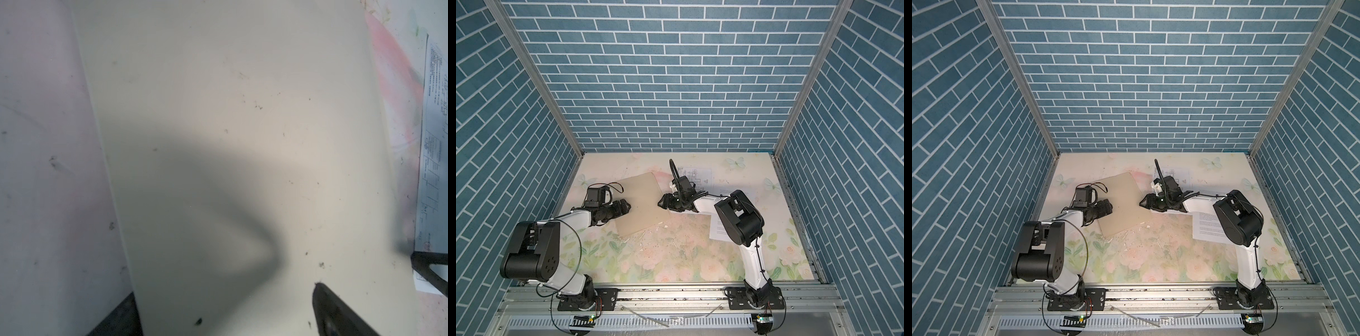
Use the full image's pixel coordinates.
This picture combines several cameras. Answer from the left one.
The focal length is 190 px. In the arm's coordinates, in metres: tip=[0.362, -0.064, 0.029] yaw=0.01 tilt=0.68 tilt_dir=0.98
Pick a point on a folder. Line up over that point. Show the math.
Folder: pixel (230, 116)
Going straight down, the gripper lands at: (218, 281)
Error right in the picture ≈ 0.007 m
Error up in the picture ≈ 0.089 m
Picture right, in the arm's axes = (cos(yaw), sin(yaw)) = (cos(0.01), sin(0.01)) = (1.000, 0.010)
Picture up, in the arm's axes = (-sin(yaw), cos(yaw)) = (-0.010, 1.000)
Move = error right × picture right + error up × picture up = 0.007 × (1.000, 0.010) + 0.089 × (-0.010, 1.000) = (0.006, 0.089) m
New position = tip + move = (0.362, -0.064) + (0.006, 0.089) = (0.368, 0.025) m
Distance to move = √(0.006² + 0.089²) = 0.089 m
Lined up to begin with (within 0.02 m)? 0.089 ≥ 0.02, so no
